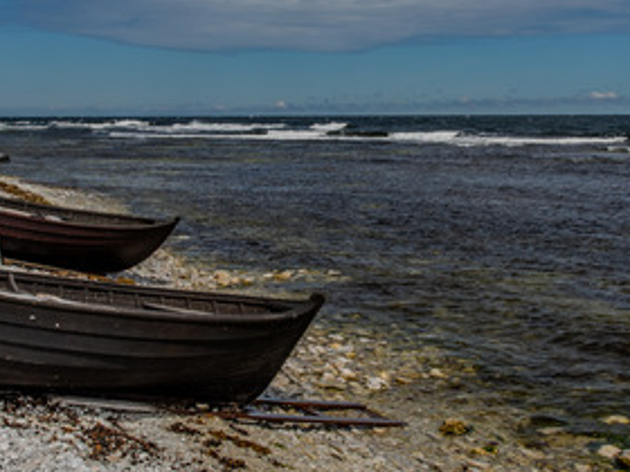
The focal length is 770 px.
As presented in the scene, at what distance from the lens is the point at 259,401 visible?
9734 mm

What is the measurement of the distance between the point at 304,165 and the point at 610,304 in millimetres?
35450

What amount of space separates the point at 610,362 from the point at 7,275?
8779 millimetres

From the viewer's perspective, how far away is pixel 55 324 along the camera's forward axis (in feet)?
27.2

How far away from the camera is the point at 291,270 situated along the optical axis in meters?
17.7

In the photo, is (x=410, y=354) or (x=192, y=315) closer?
(x=192, y=315)

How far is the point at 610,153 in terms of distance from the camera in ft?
198

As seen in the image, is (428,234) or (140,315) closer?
(140,315)

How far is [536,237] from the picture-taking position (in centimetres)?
2272

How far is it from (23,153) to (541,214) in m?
45.2

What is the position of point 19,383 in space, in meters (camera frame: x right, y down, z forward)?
(-3.28, 1.62, 8.55)

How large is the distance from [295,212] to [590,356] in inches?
627

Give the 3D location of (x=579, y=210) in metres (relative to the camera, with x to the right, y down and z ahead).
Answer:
(9.61, -0.98, 28.60)

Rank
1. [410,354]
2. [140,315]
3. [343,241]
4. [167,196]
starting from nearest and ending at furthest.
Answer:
[140,315]
[410,354]
[343,241]
[167,196]

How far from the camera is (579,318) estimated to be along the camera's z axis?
14.3 metres

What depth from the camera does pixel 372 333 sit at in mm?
13206

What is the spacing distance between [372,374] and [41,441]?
16.5 ft

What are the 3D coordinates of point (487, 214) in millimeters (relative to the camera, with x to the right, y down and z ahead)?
(5918, -773, 26973)

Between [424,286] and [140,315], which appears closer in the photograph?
[140,315]

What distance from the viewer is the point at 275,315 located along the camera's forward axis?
878 cm

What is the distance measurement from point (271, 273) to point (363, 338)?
488 cm

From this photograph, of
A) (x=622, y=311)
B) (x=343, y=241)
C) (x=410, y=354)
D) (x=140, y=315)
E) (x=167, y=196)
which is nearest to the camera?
(x=140, y=315)

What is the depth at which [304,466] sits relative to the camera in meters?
8.22
